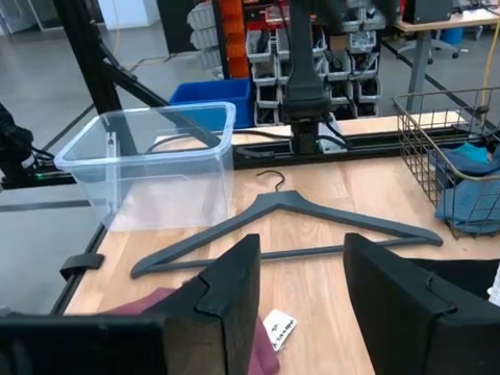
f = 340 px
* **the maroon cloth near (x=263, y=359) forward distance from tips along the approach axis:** 18 centimetres
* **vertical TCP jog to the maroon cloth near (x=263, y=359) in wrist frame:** 24 centimetres down
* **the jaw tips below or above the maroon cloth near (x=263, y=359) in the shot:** above
